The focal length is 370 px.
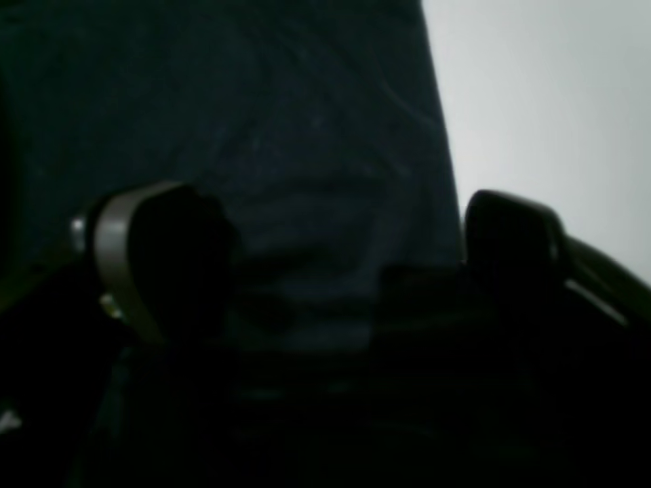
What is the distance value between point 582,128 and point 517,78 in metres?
0.025

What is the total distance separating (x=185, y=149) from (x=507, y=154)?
98 millimetres

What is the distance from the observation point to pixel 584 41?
0.113 metres

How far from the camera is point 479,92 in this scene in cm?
11.6

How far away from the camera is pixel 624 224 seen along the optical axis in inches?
4.24

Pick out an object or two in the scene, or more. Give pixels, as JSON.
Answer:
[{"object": "black cloth", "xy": [264, 121]}]

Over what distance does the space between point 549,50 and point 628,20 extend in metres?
0.025

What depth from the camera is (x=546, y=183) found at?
11.1cm

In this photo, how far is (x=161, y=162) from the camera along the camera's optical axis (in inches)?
4.43

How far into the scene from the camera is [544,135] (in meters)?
0.112

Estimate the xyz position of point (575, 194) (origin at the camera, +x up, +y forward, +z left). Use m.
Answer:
(0.015, 0.110, -0.075)

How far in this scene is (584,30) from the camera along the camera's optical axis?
0.371 feet

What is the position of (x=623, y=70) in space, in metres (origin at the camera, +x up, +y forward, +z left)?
(0.052, 0.111, -0.090)

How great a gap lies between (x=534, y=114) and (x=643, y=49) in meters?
0.038

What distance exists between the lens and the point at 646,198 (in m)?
0.107
